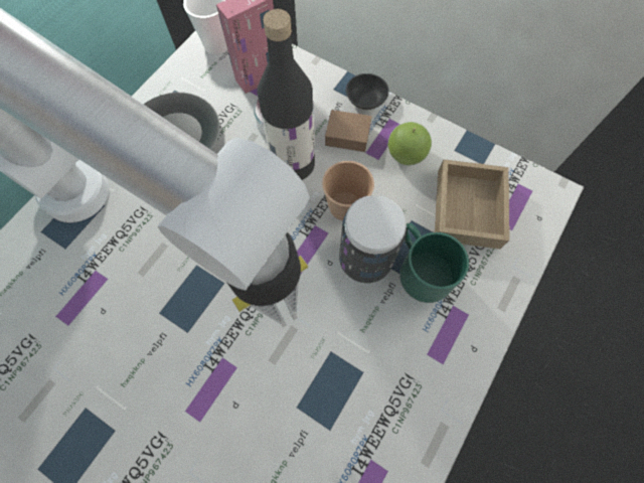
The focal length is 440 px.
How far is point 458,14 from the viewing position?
0.95m

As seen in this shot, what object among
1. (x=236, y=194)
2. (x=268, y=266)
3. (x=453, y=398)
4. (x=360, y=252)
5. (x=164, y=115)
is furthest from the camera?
(x=164, y=115)

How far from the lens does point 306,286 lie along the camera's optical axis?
0.69 meters

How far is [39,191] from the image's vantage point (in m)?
0.63

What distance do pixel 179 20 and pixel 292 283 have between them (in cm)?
176.5

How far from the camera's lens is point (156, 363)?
650 mm

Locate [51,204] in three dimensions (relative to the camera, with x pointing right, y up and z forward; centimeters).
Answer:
(-43.1, 5.9, 70.7)

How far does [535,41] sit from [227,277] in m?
0.87

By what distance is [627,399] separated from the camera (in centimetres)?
126.9

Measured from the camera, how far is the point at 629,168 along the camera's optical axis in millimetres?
1551

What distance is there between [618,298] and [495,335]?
97.5 cm

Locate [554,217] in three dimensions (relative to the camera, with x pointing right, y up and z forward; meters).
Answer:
(0.387, 0.039, 0.736)

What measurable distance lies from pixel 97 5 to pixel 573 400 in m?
1.55

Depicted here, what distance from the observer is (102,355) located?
2.146ft

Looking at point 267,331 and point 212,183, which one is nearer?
point 212,183

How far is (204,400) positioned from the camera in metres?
0.63

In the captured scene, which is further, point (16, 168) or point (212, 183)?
point (16, 168)
